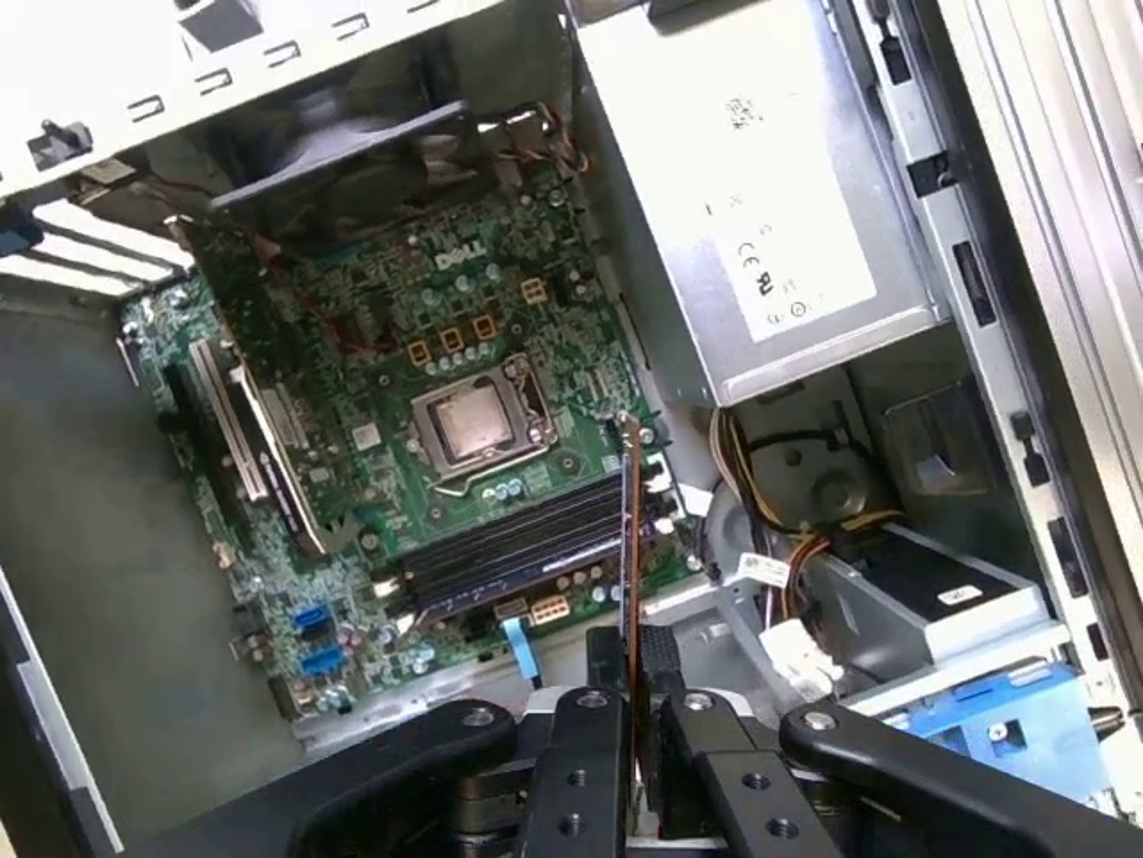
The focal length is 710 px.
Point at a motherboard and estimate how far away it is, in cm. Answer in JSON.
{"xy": [390, 410], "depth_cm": 37.4}
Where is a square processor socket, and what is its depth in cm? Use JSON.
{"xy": [483, 420], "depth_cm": 36.9}
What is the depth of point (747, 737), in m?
0.11
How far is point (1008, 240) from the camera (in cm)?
21.1
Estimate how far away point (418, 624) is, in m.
0.38
